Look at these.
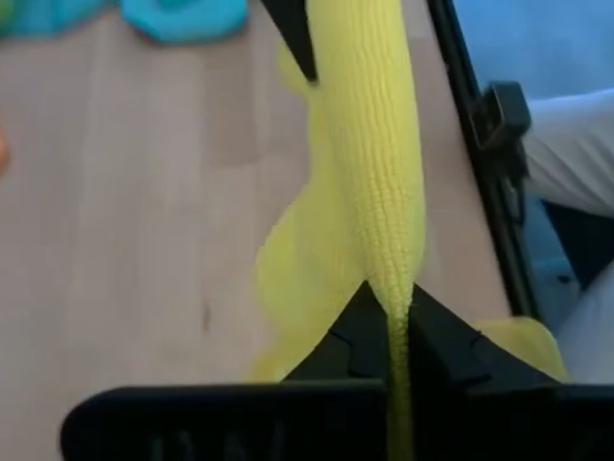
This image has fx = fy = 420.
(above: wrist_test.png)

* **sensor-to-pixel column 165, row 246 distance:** 0.33 m
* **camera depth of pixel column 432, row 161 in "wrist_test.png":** 0.37 m
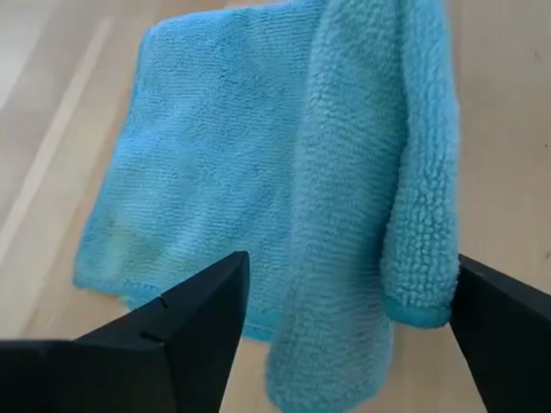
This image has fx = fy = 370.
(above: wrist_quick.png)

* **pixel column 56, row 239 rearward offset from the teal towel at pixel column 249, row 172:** 0.03 m
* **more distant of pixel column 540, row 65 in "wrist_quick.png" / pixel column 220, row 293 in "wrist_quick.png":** pixel column 540, row 65 in "wrist_quick.png"
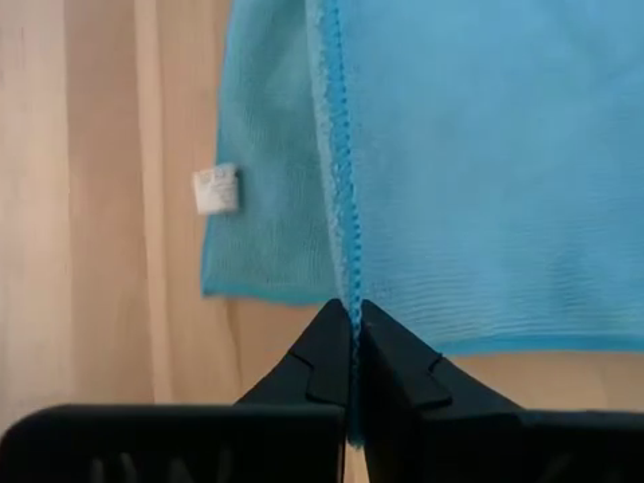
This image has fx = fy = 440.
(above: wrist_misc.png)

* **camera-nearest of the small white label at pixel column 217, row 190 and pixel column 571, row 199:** pixel column 571, row 199
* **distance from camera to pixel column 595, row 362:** 0.16 m
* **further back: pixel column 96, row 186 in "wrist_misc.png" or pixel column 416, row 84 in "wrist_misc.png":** pixel column 96, row 186 in "wrist_misc.png"
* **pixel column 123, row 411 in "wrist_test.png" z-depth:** 0.04 m
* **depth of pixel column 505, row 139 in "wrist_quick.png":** 0.16 m
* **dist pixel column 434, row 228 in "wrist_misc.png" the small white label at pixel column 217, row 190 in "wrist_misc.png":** 0.10 m
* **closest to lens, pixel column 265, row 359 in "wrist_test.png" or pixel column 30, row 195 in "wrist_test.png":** pixel column 265, row 359 in "wrist_test.png"
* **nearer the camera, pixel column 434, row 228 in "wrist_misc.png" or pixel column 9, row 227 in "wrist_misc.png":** pixel column 434, row 228 in "wrist_misc.png"
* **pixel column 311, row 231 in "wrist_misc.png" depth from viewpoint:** 0.18 m
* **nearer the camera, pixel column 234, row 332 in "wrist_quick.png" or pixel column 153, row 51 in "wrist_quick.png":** pixel column 234, row 332 in "wrist_quick.png"
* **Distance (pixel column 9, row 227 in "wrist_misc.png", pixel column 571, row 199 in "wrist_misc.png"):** 0.28 m
